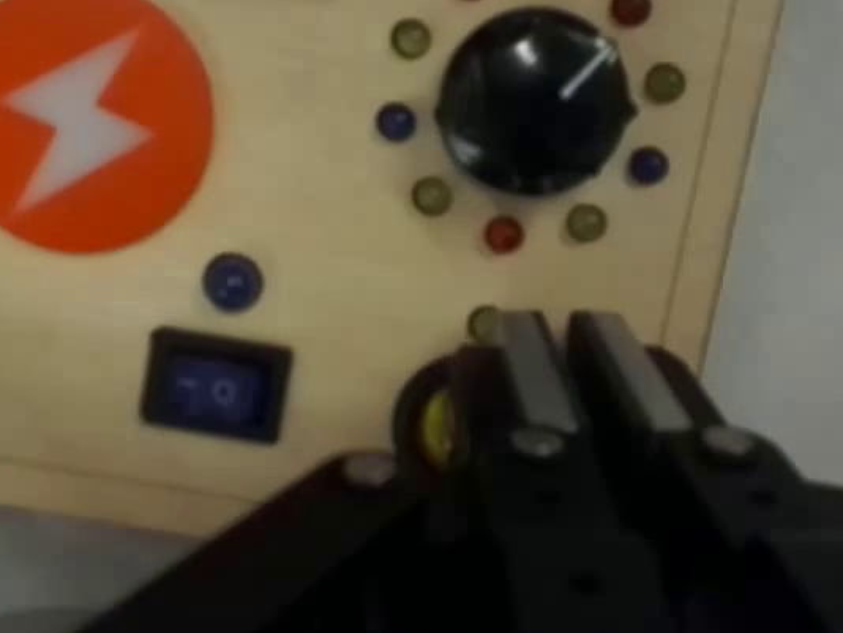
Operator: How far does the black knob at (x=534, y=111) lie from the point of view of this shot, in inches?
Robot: Roughly 6.2 in.
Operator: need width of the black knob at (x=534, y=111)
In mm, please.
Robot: Roughly 26 mm.
